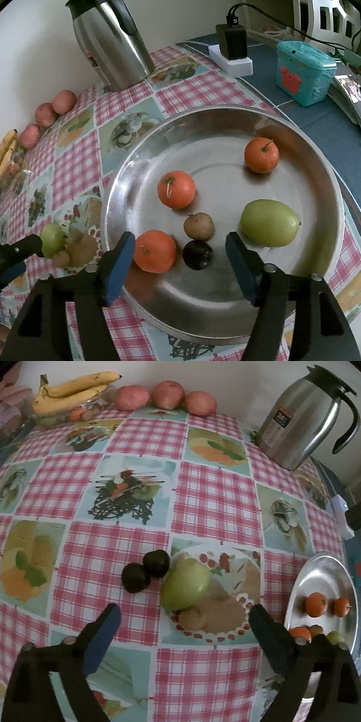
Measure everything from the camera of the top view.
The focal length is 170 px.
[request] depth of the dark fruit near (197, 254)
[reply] About 12.9 cm.
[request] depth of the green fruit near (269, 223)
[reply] About 11.0 cm.
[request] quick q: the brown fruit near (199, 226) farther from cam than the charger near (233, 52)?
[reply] No.
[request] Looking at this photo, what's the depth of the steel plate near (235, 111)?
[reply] About 17.3 cm.
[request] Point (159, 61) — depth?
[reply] About 34.9 cm.
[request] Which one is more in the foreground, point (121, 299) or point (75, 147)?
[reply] Point (121, 299).
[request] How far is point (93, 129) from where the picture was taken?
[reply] About 28.3 cm.
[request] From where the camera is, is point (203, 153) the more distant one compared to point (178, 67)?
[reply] No.
